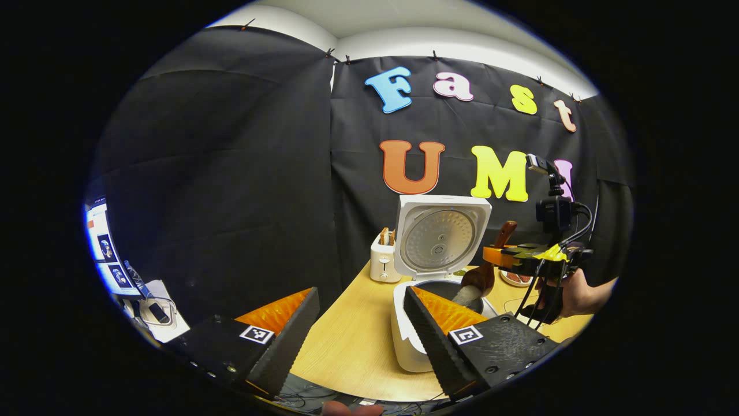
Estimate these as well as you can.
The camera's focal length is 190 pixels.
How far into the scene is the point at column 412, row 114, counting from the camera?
Maybe 78.8 centimetres.
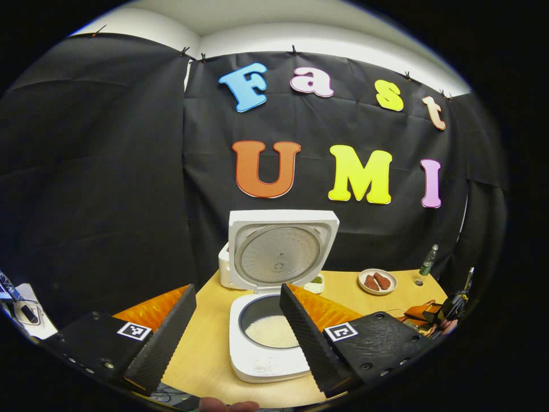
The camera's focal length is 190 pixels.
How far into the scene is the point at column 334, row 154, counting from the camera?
Maybe 77.6 centimetres.
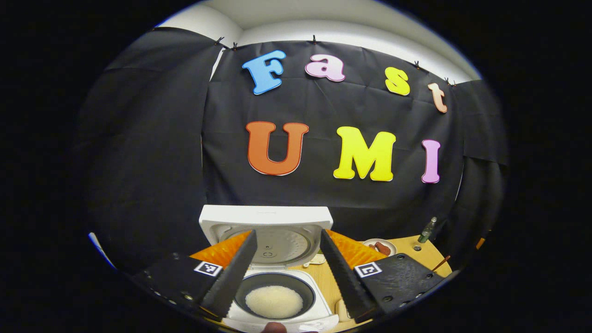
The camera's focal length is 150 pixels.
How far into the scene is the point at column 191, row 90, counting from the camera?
Maybe 53.3 centimetres.
